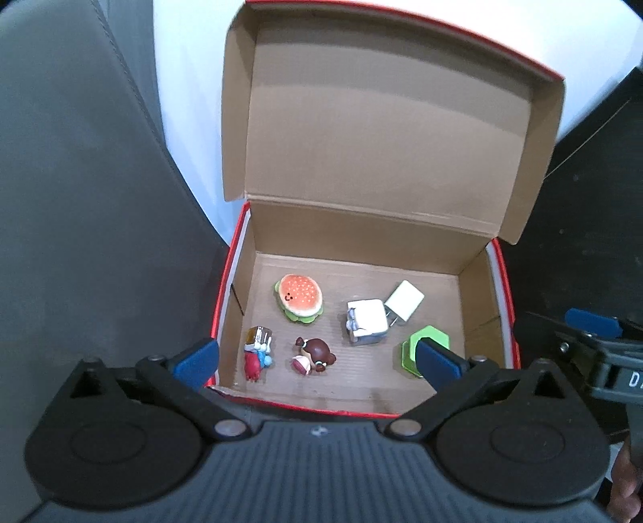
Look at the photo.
What's the z-distance of the burger toy @ (299, 297) from the camera in mm? Roughly is fine. Digits only.
Answer: 342
What's the z-distance of the cardboard box @ (474, 278) from the camera in mm? Roughly is fine. Digits only.
Answer: 347
What's the z-distance of the spot at (476, 116) from the camera in mm? Roughly is fine. Digits only.
Answer: 226
What's the z-distance of the spot at (437, 221) from the camera in mm? Roughly is fine. Digits only.
Answer: 296
What's the z-distance of the spot at (185, 266) from the camera in mm? Roughly is fine. Digits only.
Answer: 267
What's the z-distance of the spot at (458, 204) from the camera in mm? Roughly is fine. Digits only.
Answer: 283
How far into the scene is the spot at (454, 329), counting from the camera in mm? Roughly is fine. Digits only.
Answer: 351
What's the depth to the spot at (176, 245) in mm? Roughly is fine. Digits only.
Answer: 253
